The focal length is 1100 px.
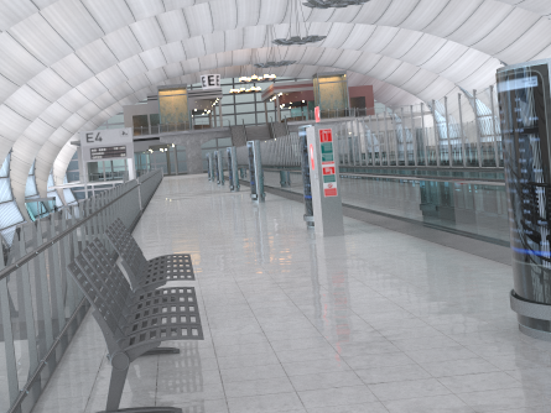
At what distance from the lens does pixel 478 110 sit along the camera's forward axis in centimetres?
1833

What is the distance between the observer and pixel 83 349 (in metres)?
8.70

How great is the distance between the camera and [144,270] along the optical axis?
10378mm

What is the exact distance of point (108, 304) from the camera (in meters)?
6.47

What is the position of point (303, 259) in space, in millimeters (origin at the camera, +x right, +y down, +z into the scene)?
(371, 689, 14541)

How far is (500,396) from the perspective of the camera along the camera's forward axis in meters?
6.03

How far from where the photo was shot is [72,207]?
37.1 feet

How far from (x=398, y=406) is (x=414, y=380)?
64 cm

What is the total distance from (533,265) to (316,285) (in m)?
4.33

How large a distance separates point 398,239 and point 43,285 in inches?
342

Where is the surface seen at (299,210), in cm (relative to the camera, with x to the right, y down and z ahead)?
(56, 10, 2659)

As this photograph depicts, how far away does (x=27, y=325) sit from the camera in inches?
295

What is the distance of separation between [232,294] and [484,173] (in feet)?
23.6

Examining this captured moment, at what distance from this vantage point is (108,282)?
713cm

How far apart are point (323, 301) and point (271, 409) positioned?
424cm

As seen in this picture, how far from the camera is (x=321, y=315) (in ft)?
31.0

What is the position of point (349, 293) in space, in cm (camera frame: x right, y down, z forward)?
(72, 84, 1072)
